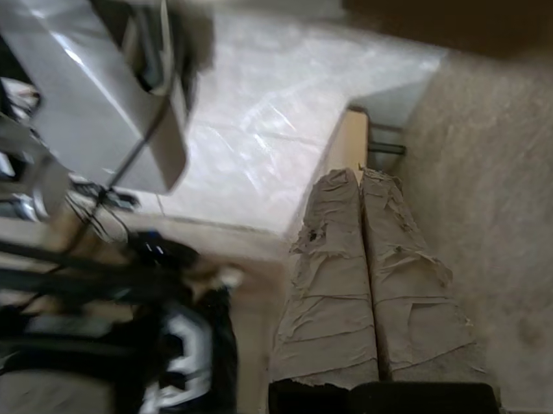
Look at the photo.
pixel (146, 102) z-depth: 0.538 m
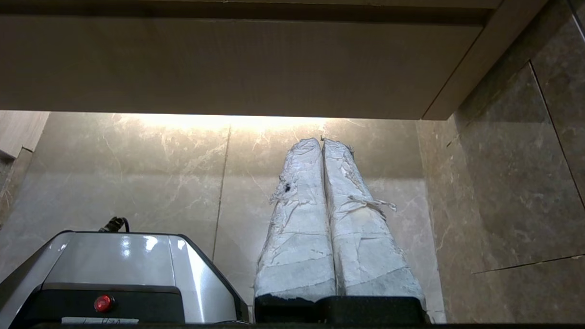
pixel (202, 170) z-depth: 0.864 m
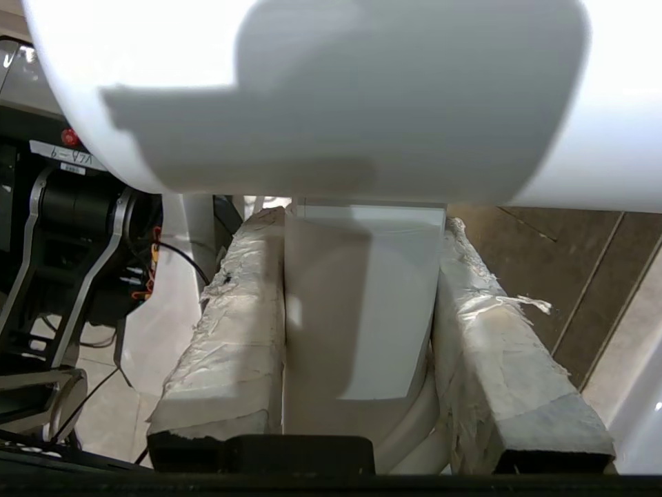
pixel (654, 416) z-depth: 0.439 m
